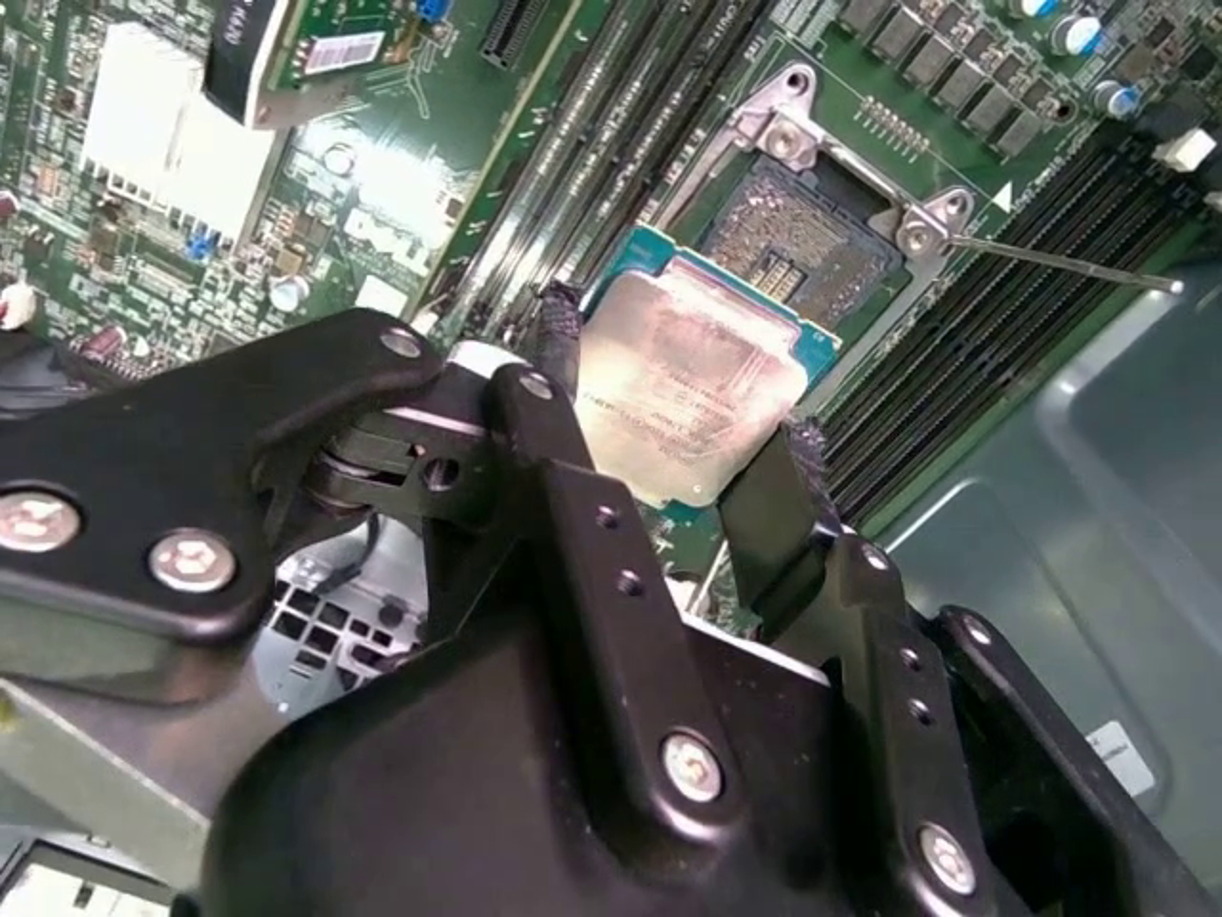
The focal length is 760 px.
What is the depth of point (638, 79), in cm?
19.1
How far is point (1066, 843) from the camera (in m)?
0.086
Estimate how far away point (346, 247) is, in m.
0.223
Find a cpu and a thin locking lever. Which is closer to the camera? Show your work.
Cpu: pixel (695, 383), depth: about 14.1 cm
Thin locking lever: pixel (1064, 264), depth: about 21.1 cm
Compare the depths: 14.1 < 21.1
Answer: cpu
